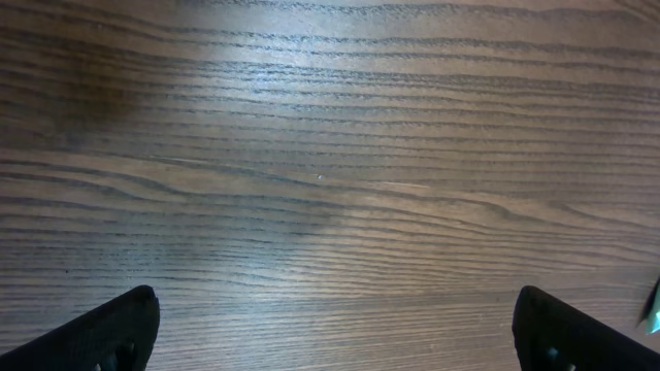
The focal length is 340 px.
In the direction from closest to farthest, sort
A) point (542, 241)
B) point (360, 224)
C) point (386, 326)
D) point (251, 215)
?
point (251, 215) → point (360, 224) → point (386, 326) → point (542, 241)

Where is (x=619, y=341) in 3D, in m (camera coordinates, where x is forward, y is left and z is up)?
(0.064, -0.056, -0.030)

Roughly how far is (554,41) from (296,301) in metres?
0.202

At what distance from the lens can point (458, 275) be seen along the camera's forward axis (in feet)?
0.737

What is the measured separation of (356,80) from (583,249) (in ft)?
0.791

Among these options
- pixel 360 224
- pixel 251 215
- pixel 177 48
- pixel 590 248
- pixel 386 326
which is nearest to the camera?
pixel 177 48

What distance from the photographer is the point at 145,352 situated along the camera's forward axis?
0.293 feet

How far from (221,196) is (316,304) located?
8.5 centimetres

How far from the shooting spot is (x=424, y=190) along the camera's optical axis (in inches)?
7.43

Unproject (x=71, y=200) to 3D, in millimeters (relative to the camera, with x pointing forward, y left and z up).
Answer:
(131, 102, -6)

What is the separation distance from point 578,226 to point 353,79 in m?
0.217

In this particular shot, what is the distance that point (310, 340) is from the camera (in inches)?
7.88

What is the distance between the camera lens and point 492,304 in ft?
0.818

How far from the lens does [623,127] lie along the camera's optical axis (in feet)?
0.749

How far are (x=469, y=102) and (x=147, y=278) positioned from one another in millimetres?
182

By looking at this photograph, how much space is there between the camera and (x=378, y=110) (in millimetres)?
162

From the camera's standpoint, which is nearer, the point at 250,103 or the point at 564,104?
the point at 250,103

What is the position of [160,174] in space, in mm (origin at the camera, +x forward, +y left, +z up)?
(139, 71, 5)

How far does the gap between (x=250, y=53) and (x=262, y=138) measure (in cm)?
3.5

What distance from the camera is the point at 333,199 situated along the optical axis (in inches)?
6.73

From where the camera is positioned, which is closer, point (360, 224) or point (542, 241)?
point (360, 224)

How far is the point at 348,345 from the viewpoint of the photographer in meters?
0.212

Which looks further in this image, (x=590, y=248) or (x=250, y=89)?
(x=590, y=248)
